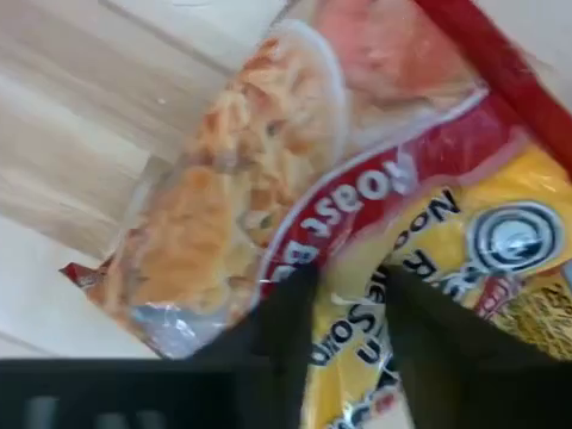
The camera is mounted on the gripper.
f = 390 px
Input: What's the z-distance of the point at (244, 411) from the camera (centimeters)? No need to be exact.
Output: It's about 4 centimeters away.
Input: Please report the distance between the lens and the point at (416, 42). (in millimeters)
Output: I'd estimate 81 millimeters.
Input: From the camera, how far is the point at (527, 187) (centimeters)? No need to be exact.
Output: The camera is 9 centimeters from the point at (527, 187).
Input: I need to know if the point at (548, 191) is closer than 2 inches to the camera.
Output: No.
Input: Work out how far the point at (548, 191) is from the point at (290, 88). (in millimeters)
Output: My estimate is 64 millimeters.
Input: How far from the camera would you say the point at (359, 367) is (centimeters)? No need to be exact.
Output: 10 centimeters.
